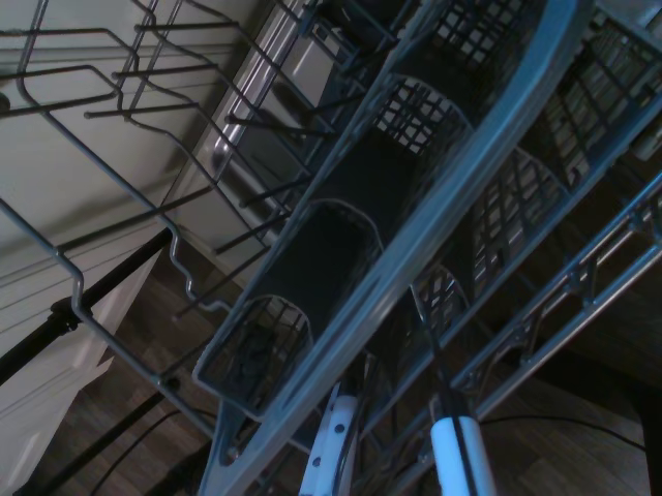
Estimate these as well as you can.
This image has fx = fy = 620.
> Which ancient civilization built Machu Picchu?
The Inca
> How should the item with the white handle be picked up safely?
Grip it by its white handle and lift it slowly, keeping clear of the other end in case it is sharp.
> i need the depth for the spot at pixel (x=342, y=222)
38.6 centimeters
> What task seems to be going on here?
Someone or something seems to be loading or unloading cutlery at a dishwasher rack.
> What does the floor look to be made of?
Wood or wood-look planks
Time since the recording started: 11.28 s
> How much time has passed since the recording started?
11.28 s
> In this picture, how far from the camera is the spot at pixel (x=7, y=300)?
84.7 centimeters
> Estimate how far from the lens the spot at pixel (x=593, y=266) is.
23.2 centimeters
